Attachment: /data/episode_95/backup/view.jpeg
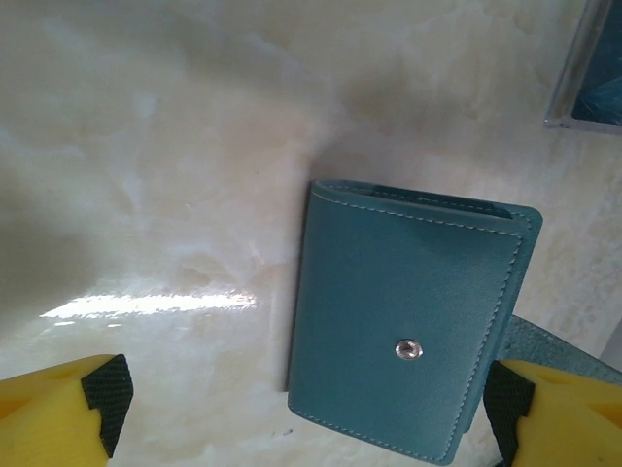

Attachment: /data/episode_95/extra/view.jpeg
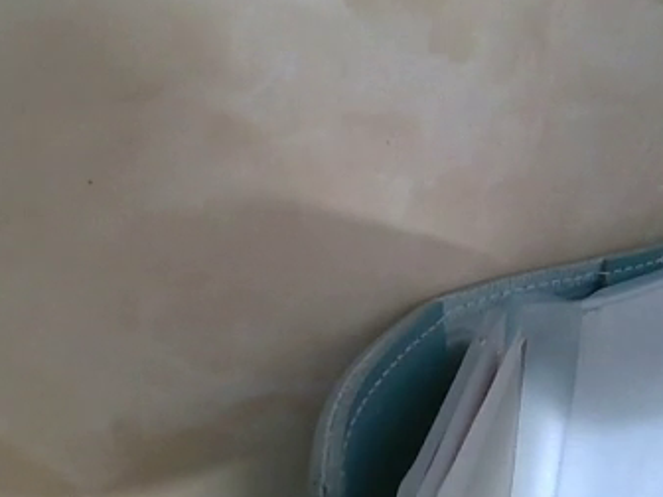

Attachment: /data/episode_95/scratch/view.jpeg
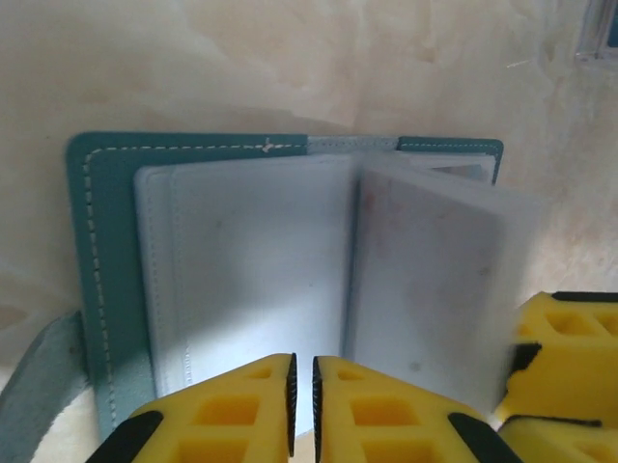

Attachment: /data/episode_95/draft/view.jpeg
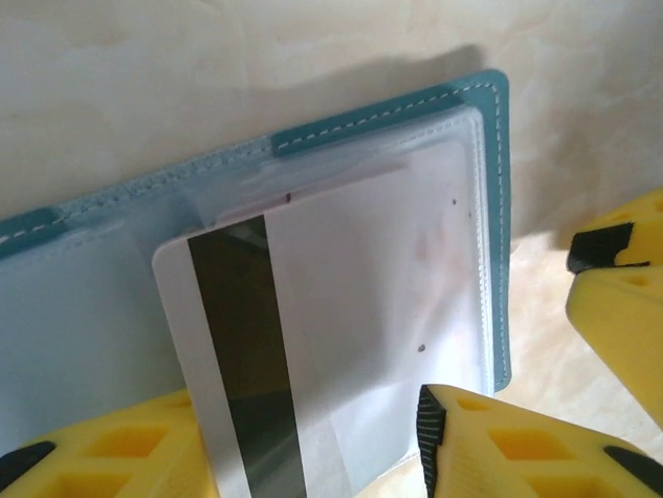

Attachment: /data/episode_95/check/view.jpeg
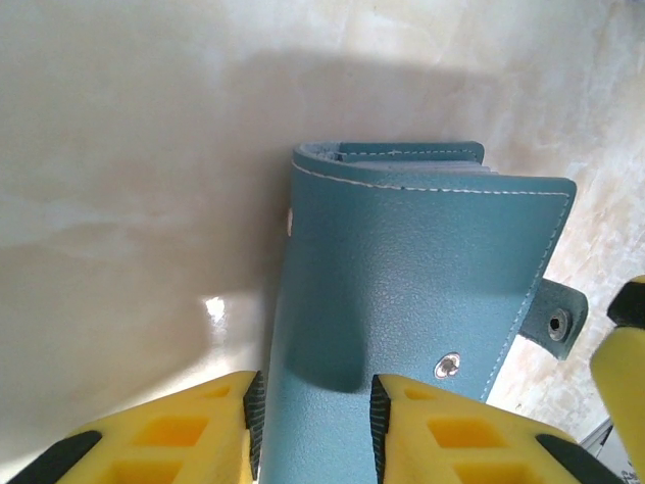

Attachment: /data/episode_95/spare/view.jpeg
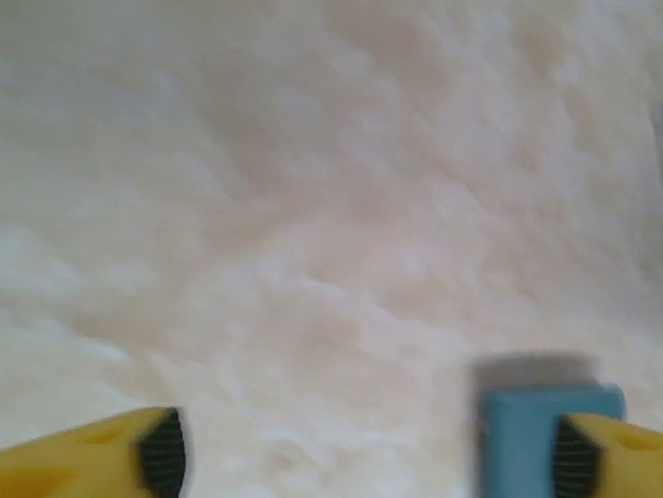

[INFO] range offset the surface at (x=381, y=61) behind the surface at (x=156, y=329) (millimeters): 52
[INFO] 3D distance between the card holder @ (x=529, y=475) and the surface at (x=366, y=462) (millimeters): 73
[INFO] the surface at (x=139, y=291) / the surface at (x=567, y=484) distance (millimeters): 180
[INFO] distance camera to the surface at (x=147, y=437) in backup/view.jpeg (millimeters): 141
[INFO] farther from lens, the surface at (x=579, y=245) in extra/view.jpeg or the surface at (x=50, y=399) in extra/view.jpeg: surface at (x=579, y=245) in extra/view.jpeg
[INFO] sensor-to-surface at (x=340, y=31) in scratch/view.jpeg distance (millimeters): 110
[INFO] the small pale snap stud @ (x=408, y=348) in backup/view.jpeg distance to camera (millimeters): 138
